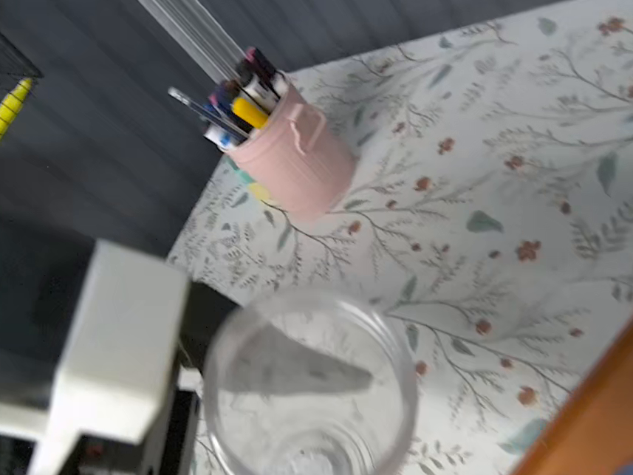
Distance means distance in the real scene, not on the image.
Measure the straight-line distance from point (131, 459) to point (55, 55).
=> Roughly 25.6 in
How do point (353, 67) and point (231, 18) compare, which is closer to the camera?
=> Point (353, 67)
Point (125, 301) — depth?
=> Roughly 3.9 in
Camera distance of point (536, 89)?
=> Roughly 17.3 in
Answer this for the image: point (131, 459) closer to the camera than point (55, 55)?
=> Yes
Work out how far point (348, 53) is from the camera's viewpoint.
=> Roughly 27.4 in
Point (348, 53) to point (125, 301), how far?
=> Roughly 25.6 in
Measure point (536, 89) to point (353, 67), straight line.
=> Roughly 10.5 in
